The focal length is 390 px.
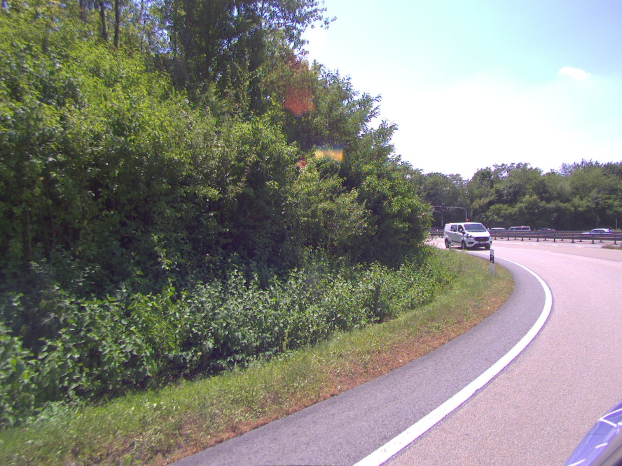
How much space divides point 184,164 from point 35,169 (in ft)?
8.60

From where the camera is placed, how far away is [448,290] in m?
11.3

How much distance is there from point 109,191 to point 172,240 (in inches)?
48.4

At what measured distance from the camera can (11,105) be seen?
4963 mm

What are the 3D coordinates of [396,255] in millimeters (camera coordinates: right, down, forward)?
(2693, 674, 12260)

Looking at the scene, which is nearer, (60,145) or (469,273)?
(60,145)

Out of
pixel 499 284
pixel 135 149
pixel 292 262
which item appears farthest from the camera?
pixel 499 284

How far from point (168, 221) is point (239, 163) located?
186 centimetres

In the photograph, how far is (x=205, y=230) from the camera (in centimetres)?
704

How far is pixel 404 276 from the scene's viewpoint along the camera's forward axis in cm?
1058

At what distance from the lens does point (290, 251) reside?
28.3ft

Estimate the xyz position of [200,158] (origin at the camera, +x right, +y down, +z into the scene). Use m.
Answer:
(-1.98, -1.28, 6.85)

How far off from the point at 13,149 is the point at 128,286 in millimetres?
2168

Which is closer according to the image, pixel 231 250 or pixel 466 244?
pixel 231 250

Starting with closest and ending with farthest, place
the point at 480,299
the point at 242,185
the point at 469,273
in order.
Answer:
the point at 242,185 → the point at 480,299 → the point at 469,273

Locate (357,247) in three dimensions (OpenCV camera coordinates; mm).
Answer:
(1449, 422, 12043)

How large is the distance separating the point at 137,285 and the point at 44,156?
2198mm

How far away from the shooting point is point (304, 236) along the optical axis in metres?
9.67

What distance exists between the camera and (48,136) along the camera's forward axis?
534cm

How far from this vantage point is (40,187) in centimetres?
517

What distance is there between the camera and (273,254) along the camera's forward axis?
8509mm

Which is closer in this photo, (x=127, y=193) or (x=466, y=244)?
(x=127, y=193)

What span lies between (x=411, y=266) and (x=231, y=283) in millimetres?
6072
